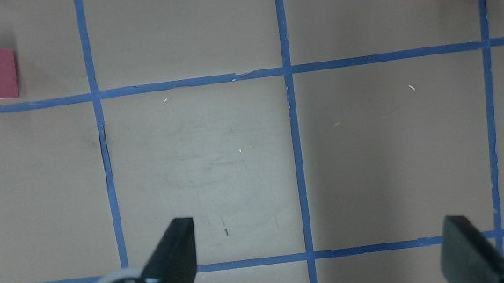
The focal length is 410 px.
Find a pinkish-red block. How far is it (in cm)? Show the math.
Location: (9, 77)
Endpoints: (9, 49), (9, 97)
Span in pixels = 97 − 49 = 48 px
Physical span ≈ 5.8 cm
Distance = focal length × physical span ÷ span in pixels = 410 × 5.8 ÷ 48 = 49.5 cm
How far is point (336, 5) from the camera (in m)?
0.487
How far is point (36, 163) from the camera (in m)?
0.516
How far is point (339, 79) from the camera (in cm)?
49.7
